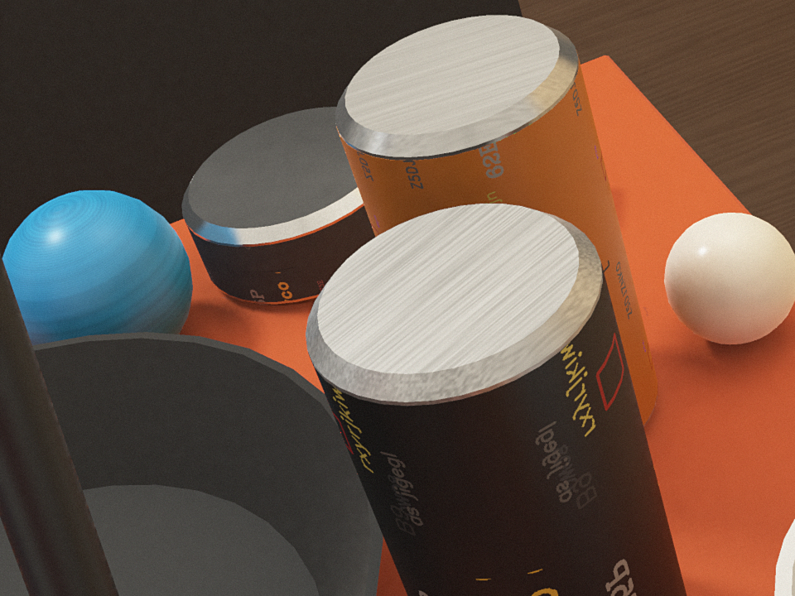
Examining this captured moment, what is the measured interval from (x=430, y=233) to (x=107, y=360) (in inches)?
7.09

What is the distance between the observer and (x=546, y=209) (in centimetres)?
40.2

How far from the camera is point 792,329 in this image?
0.480 m

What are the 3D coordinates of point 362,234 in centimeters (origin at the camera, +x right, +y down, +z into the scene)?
(-1.2, -2.2, 55.1)

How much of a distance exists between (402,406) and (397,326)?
0.021m

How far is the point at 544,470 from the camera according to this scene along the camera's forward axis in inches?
12.90

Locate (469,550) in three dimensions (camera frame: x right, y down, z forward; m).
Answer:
(0.015, 0.055, 0.340)

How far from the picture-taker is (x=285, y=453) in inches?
18.14

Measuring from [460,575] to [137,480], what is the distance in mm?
184

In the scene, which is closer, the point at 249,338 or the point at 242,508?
the point at 242,508

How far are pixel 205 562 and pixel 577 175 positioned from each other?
16.2 centimetres

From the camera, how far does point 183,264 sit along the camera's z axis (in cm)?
54.1

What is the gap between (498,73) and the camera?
0.403m

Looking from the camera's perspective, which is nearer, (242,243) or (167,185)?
(242,243)

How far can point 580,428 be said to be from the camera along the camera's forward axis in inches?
12.92

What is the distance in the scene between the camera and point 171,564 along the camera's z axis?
469 mm

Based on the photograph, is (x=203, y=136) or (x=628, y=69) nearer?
(x=203, y=136)
